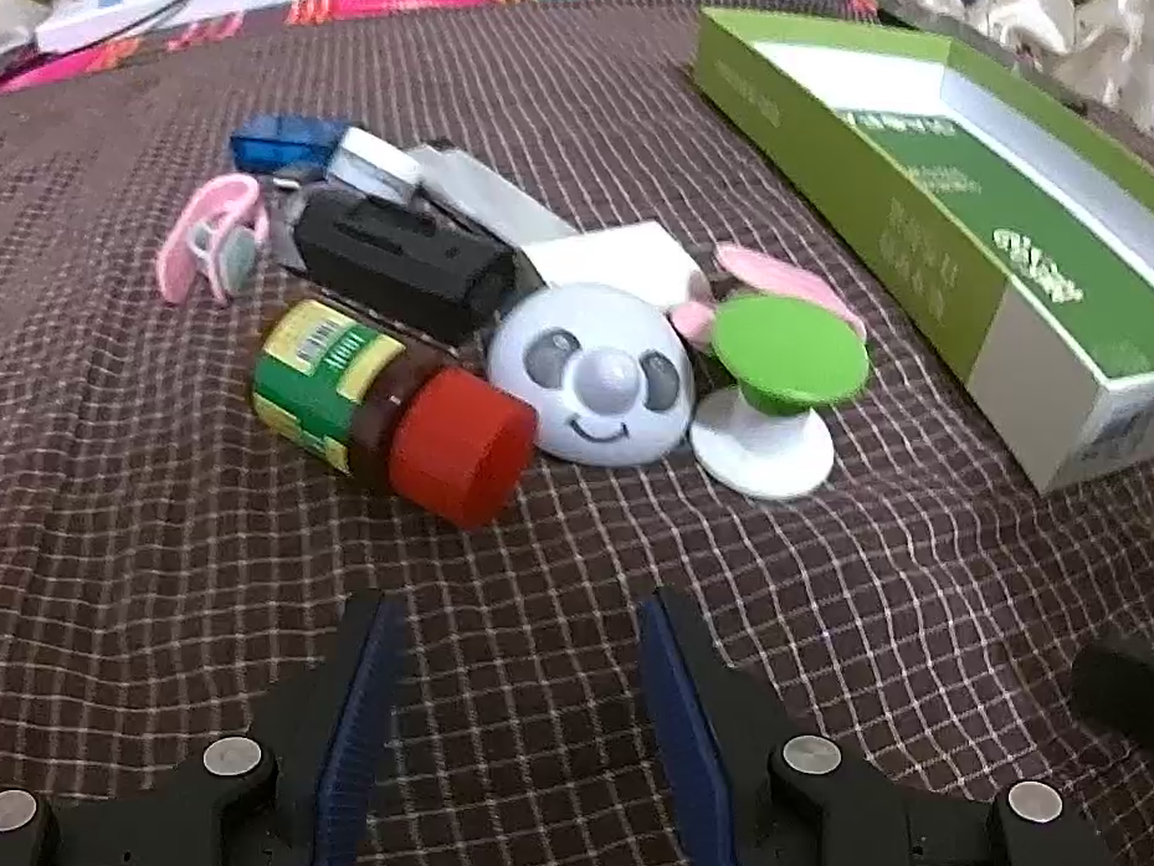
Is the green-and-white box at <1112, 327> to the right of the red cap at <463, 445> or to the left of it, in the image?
Right

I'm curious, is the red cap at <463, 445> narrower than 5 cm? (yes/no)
Yes

